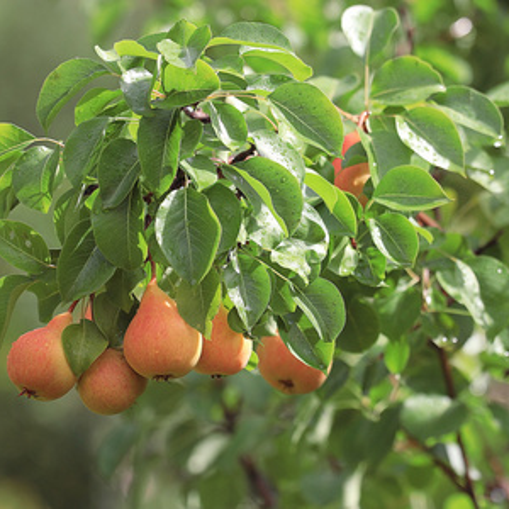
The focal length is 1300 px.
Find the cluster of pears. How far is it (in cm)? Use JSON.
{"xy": [150, 357], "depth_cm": 100.9}
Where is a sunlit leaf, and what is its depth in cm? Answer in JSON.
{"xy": [65, 87], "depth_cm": 103.8}
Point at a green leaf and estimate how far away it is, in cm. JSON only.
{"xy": [187, 233], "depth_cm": 95.7}
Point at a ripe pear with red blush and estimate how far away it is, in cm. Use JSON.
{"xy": [160, 338], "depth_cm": 100.6}
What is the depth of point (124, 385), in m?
1.053
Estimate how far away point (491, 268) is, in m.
1.225
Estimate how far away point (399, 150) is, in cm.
114.5
